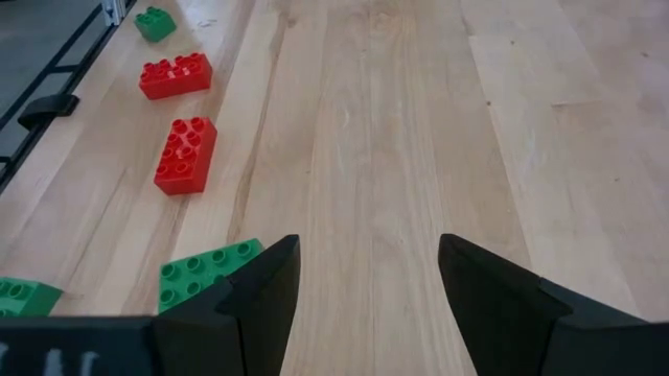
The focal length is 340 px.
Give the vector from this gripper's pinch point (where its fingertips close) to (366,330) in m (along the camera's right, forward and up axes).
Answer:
(0.007, 0.081, -0.061)

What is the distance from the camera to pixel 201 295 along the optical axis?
0.218 ft

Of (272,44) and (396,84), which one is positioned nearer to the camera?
(396,84)

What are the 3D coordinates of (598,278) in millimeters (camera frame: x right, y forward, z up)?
(148, 187, -49)

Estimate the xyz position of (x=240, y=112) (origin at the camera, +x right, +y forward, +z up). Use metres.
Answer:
(-0.085, 0.306, 0.071)

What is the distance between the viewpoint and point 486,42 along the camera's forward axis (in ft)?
1.022

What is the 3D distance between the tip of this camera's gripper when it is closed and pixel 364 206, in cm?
12.5

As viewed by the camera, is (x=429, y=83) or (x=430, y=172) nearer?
(x=430, y=172)

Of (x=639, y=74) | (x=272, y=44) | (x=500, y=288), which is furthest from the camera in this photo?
(x=272, y=44)

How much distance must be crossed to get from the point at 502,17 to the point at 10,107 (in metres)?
2.637

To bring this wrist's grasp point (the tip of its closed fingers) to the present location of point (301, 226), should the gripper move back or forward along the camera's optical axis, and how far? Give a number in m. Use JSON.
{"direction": "forward", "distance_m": 0.123}

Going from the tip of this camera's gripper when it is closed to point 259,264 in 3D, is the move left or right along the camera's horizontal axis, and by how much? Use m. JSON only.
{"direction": "left", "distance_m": 0.029}

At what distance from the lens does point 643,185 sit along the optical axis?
0.700 ft

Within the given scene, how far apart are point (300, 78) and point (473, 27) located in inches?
6.90

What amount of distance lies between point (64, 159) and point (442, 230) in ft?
1.095

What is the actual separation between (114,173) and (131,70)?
150 millimetres

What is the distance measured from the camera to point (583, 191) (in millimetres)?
217

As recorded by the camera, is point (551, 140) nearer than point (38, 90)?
Yes

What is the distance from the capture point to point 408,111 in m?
0.277

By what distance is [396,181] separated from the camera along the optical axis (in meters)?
0.241

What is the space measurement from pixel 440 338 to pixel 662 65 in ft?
0.931

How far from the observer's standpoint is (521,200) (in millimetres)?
220

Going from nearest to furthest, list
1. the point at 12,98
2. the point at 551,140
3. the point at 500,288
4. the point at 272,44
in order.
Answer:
the point at 500,288
the point at 551,140
the point at 272,44
the point at 12,98

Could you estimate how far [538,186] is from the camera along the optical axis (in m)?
0.223

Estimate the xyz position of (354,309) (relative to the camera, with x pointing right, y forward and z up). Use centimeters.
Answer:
(1.2, 19.7, -7.0)

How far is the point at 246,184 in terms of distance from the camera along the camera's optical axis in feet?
0.852

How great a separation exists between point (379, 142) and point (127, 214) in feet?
0.669
